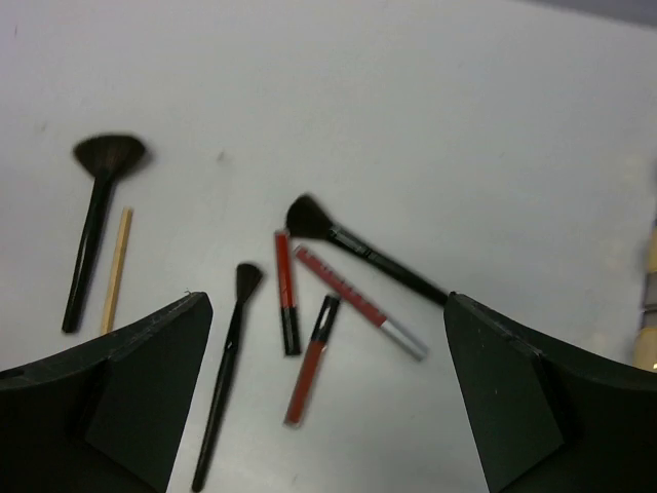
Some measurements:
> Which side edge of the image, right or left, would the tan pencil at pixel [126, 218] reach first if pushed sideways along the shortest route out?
Left
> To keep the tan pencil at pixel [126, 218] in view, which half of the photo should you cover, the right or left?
Right
